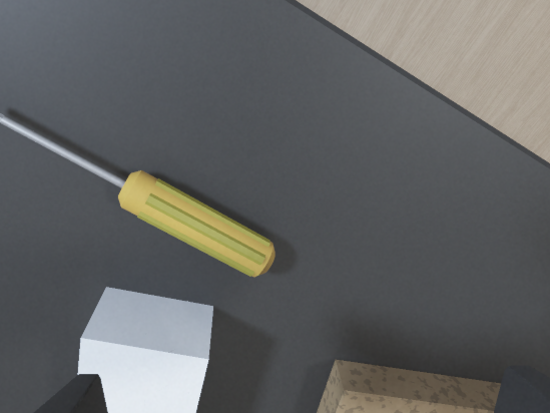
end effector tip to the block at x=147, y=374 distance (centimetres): 9.0
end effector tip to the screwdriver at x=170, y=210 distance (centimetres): 8.7
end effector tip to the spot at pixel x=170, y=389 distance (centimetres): 9.0
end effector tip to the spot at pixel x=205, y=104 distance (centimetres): 11.0
